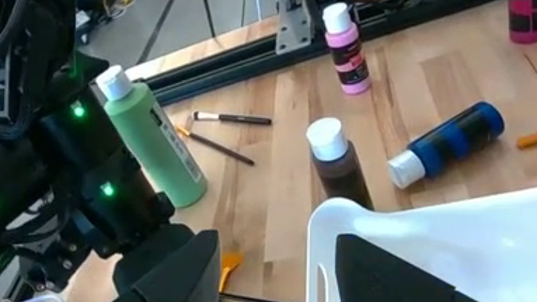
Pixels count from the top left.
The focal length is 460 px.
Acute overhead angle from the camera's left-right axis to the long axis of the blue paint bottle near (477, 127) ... 23 degrees
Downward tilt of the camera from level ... 38 degrees
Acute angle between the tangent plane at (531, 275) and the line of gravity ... 81 degrees
